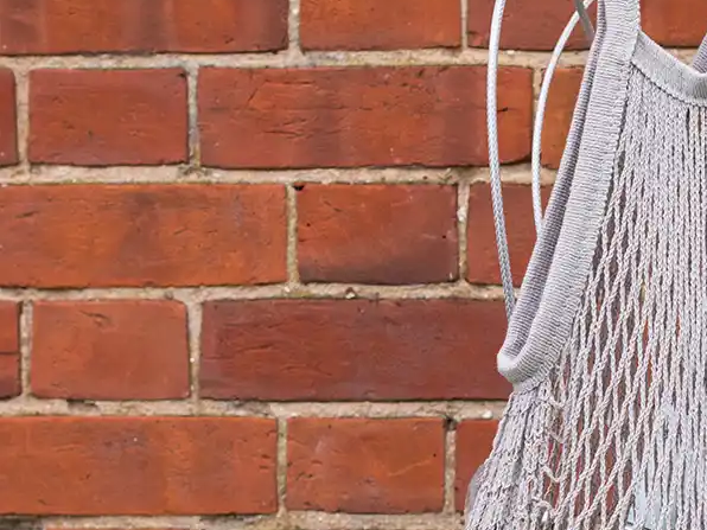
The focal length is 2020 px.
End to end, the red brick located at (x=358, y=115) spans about 0.22 m.
